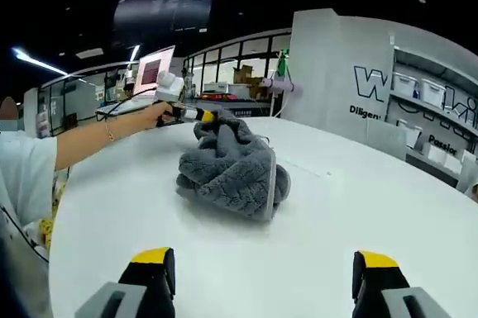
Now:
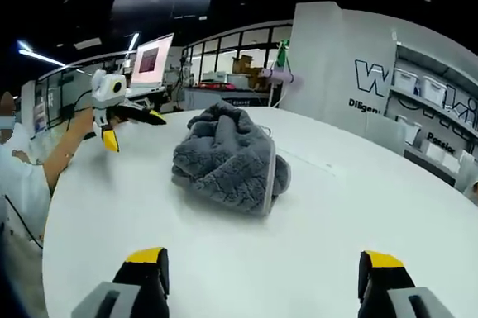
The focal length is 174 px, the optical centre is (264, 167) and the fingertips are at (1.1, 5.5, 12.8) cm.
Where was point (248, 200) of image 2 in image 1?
[252, 203]
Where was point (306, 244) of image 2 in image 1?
[305, 249]
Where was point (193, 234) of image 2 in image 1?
[197, 239]
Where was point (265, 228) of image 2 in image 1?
[267, 234]
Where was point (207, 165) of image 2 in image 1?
[211, 172]
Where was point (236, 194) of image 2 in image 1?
[240, 198]
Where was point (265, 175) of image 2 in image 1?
[266, 180]
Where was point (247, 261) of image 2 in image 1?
[249, 264]
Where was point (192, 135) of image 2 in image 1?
[196, 147]
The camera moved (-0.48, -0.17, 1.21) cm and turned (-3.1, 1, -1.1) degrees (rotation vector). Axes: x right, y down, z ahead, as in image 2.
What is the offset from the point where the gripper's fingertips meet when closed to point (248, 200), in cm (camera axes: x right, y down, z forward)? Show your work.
Same point in image 1: (252, 203)
Lens distortion: small
With the camera's turn undone = (252, 203) rotated by (3.1, -1, 1.1) degrees = (248, 193)
Disparity in y = 193 - 200 = -7 px, too small to triangulate
Depth by eye ≈ 20.3 cm
Right of the camera = (x - centre x) * depth / focal length = (248 - 264) * 20.3 / 174 = -1.9 cm
Down from the camera = (y - centre y) * depth / focal length = (200 - 167) * 20.3 / 174 = 3.9 cm
Offset = (right, down, depth) - fingertips = (-1.9, 3.9, 20.3) - (1.1, 5.5, 12.8) = (-3.0, -1.6, 7.5) cm
Is that point where the fingertips would close? no
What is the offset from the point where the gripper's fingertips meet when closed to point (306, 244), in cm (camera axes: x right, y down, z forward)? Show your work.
Same point in image 1: (305, 249)
Lens distortion: small
With the camera's turn undone = (305, 249) rotated by (3.1, -1, 1.1) degrees = (299, 238)
Disparity in x = 299 - 306 = -7 px, too small to triangulate
Depth by eye ≈ 19.6 cm
Right of the camera ≈ 5.2 cm
Down from the camera ≈ 9.6 cm
Offset = (right, down, depth) - fingertips = (5.2, 9.6, 19.6) - (1.1, 5.5, 12.8) = (4.1, 4.1, 6.8) cm
Is that point where the fingertips would close? no
